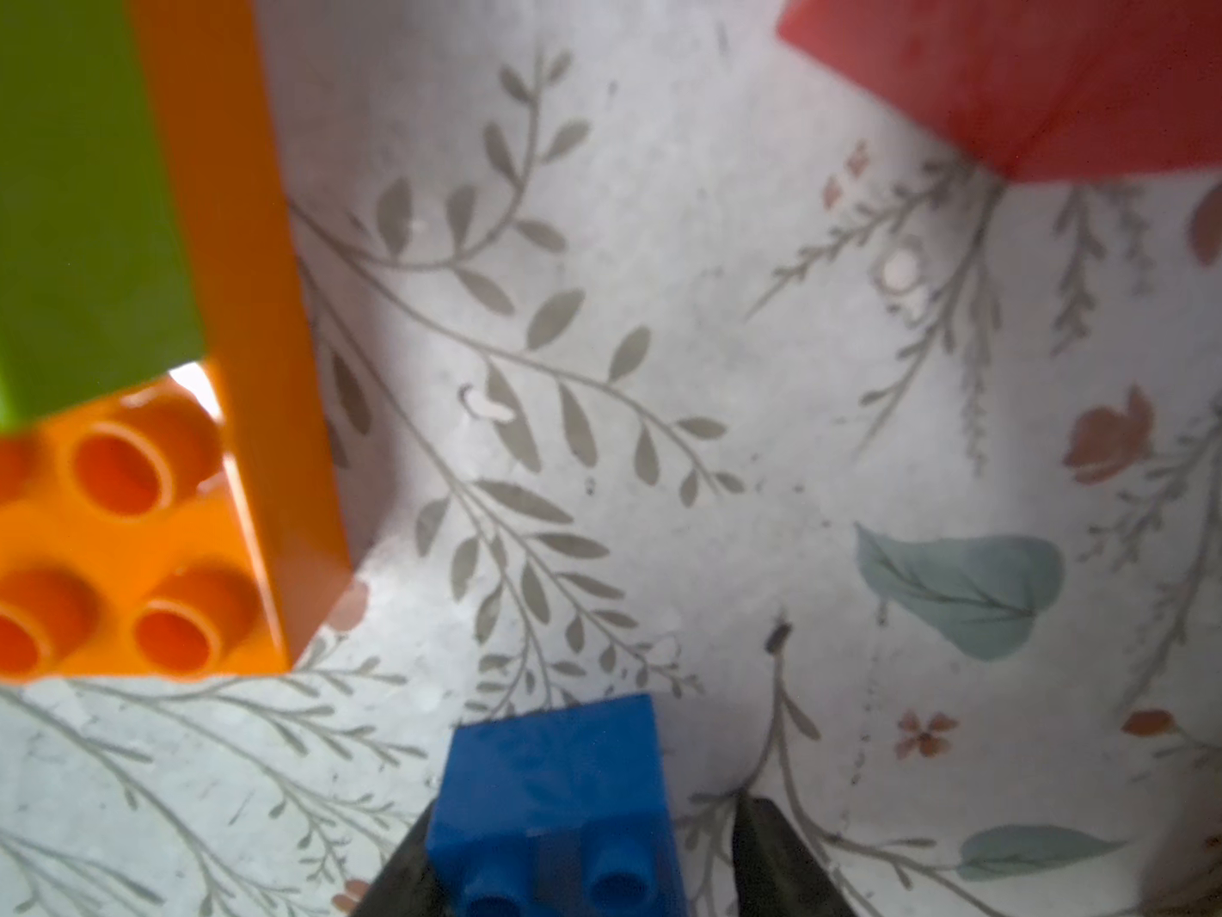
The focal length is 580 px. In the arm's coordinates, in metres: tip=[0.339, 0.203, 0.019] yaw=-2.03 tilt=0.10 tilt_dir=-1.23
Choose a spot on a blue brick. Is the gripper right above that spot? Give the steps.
Blue brick: at (552, 786)
Where the gripper would land: (604, 809)
Offset right in the image ~ -0.008 m
Offset up in the image ~ 0.022 m
Image right, in the arm's axes = (cos(yaw), sin(yaw)) = (cos(-2.03), sin(-2.03)) = (-0.443, -0.896)
Image up, in the arm's axes = (-sin(yaw), cos(yaw)) = (0.896, -0.443)
Move = offset right * image right + offset up * image up = -0.008 * (-0.443, -0.896) + 0.022 * (0.896, -0.443) = (0.023, -0.003) m
Target = tip + move = (0.339, 0.203) + (0.023, -0.003) = (0.362, 0.200) m
Length of the move = sqrt(0.023**2 + (-0.003)**2) = 0.023 m
Lined up (within 0.02 m)? 0.023 >= 0.02, so no
